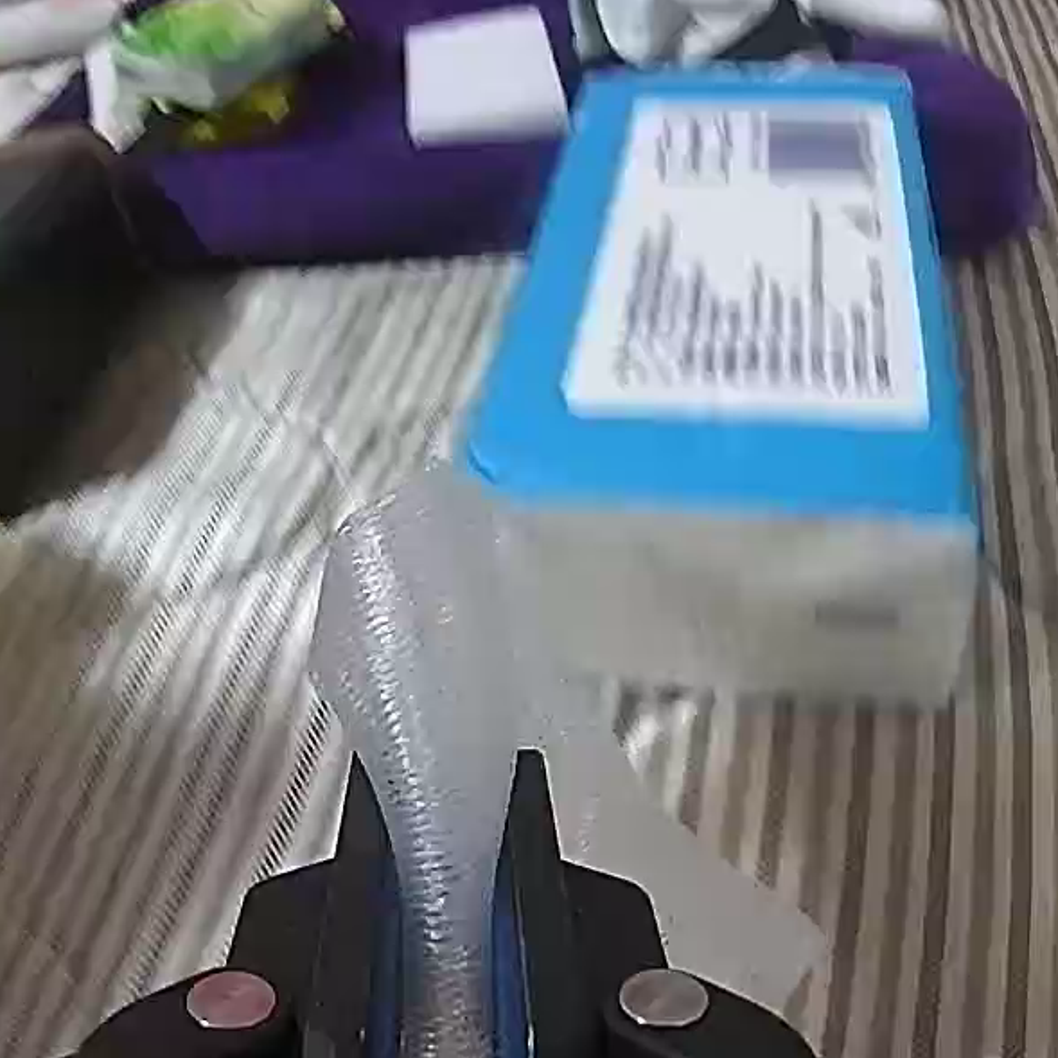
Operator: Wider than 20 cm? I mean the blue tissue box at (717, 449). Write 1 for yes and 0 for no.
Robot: 0
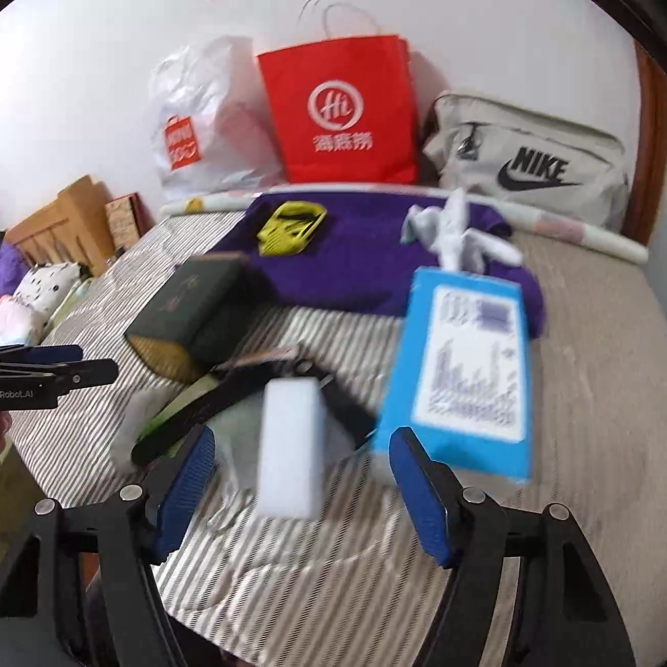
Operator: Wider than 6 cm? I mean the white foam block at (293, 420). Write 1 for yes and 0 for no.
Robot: 0
